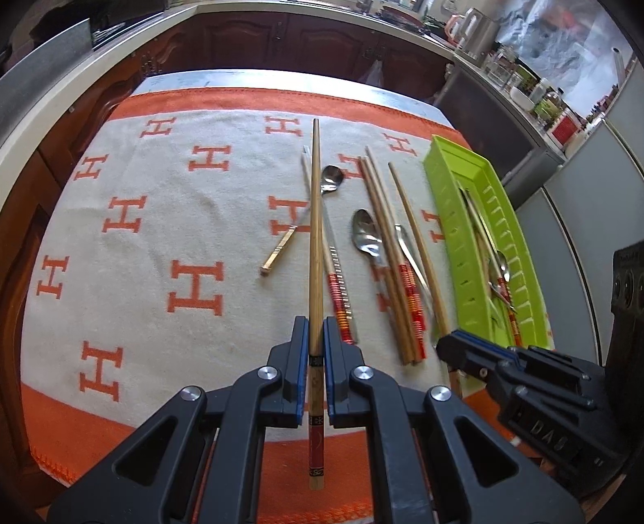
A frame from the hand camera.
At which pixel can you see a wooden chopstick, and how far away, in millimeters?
316,226, 154 mm
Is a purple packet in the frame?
Nope
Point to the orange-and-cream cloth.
159,243
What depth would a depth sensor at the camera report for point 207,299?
179 mm
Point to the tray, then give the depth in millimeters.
516,226, 259 mm
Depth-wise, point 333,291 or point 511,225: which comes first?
Point 333,291
